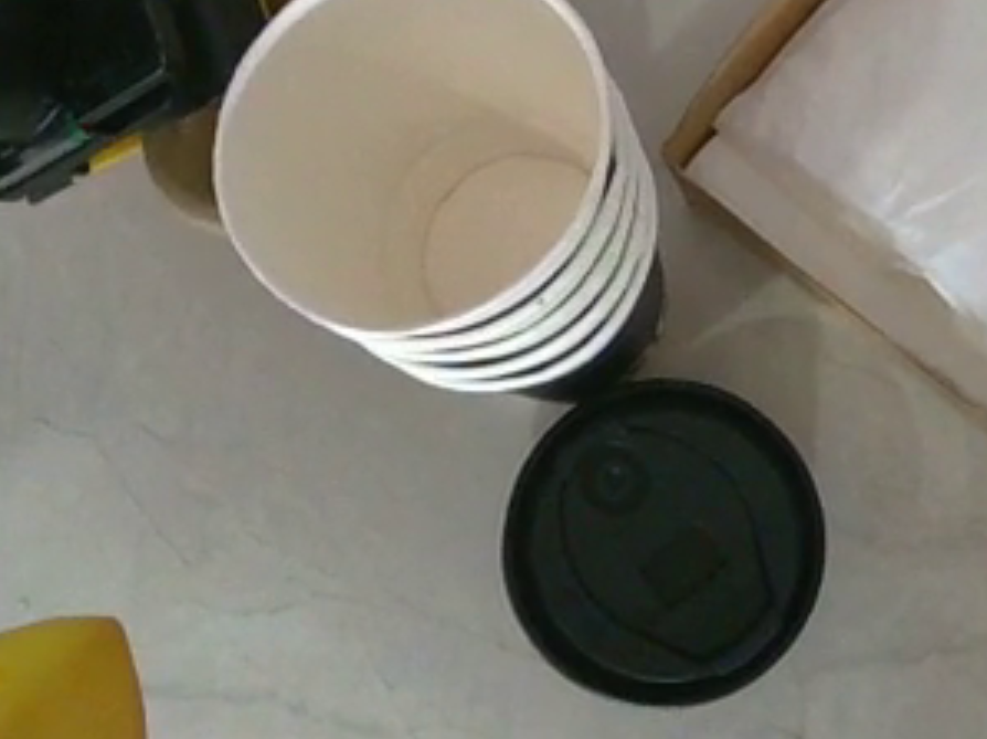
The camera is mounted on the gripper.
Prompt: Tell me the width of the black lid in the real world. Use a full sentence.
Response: The breadth of the black lid is about 3.4 inches.

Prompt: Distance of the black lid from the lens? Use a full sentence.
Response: Looking through the camera, the black lid is about 13.7 inches away.

